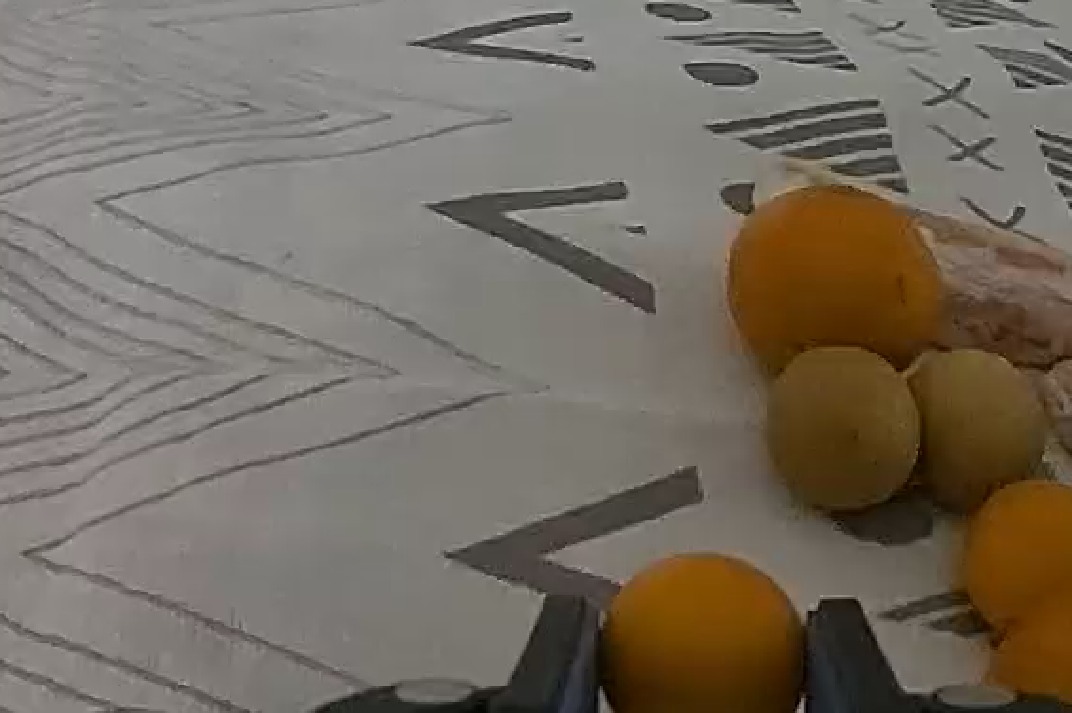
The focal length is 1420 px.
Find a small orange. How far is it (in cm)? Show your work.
Position in the image: (824, 260)
Endpoints: (728, 283), (938, 271)
Size in pixels = sqrt((938 - 728)**2 + (283 - 271)**2) = 210 px
Real size ~ 3.7 cm
Depth = focal length * real size / size in pixels = 1420 * 3.7 / 210 = 25.0 cm
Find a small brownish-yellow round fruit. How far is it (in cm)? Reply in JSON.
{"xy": [699, 645], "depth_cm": 14.0}
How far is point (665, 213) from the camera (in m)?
0.288
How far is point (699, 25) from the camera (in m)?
0.371
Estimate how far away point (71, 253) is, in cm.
23.2
